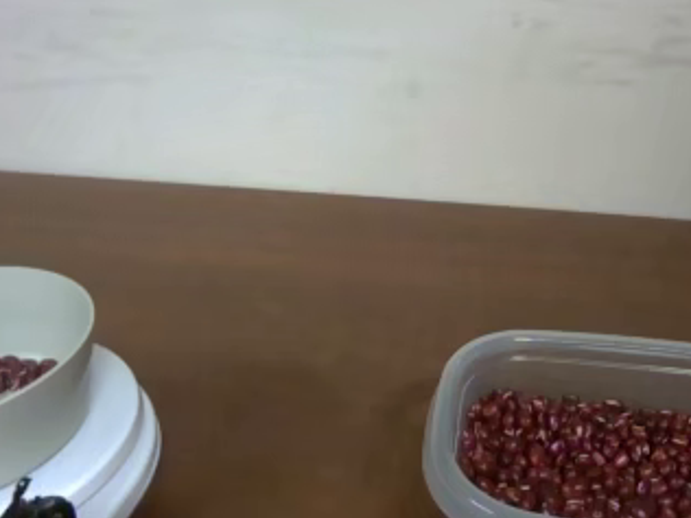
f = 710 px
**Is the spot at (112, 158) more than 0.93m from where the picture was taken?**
no

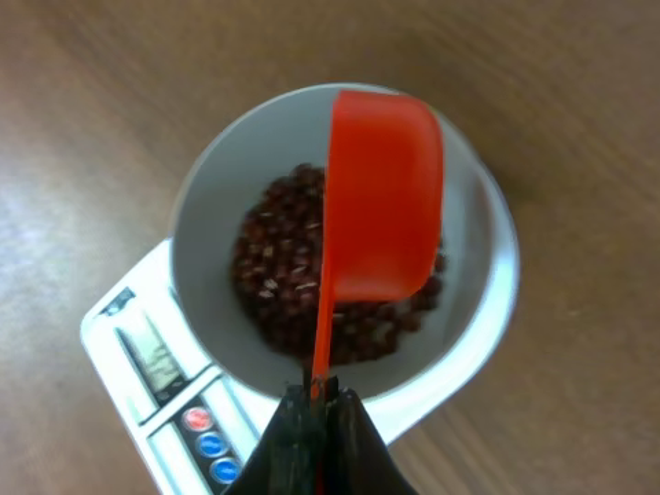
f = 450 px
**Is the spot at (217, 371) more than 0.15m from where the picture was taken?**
yes

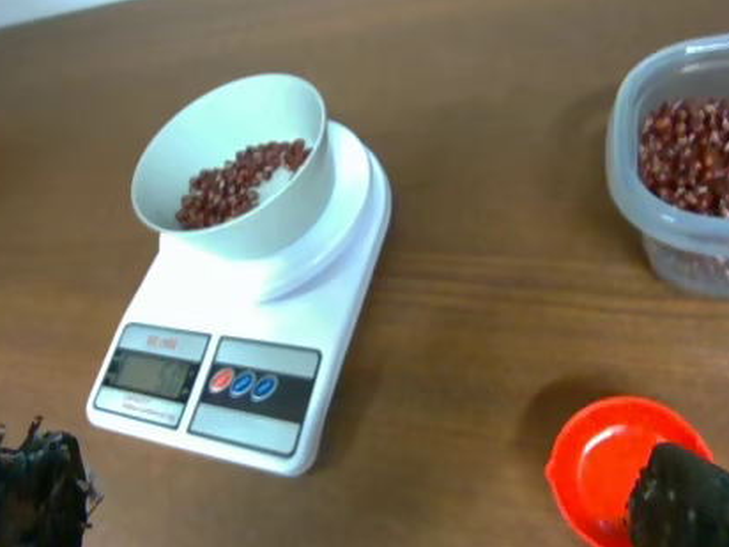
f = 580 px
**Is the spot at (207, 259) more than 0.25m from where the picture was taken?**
yes

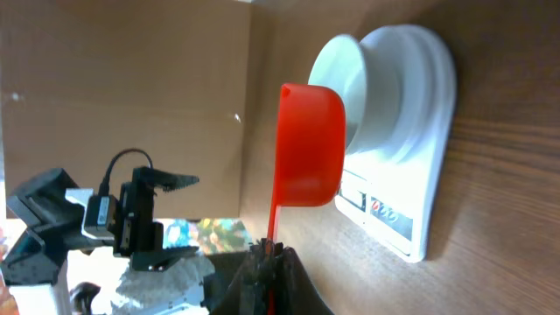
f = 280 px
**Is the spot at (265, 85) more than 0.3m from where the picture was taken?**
yes

